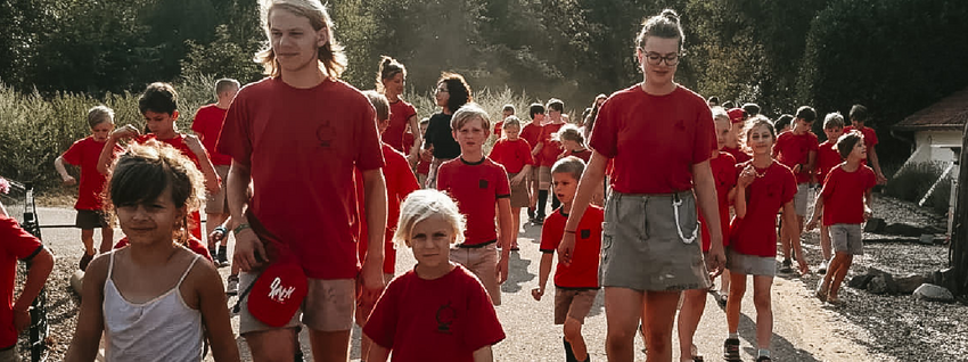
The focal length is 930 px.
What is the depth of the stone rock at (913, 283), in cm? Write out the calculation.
Edges: (894, 281), (929, 279)
Physical span ~ 37.4 cm
Span in the image = sqrt((929 - 894)**2 + (281 - 279)**2) = 35 px
Distance = focal length * physical span / span in the image = 930 * 37.4 / 35 = 993.8 cm
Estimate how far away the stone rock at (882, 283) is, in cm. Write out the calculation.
Edges: (867, 284), (894, 284)
Physical span ~ 29.6 cm
Span in the image = 894 - 867 = 27 px
Distance = focal length * physical span / span in the image = 930 * 29.6 / 27 = 1019.6 cm
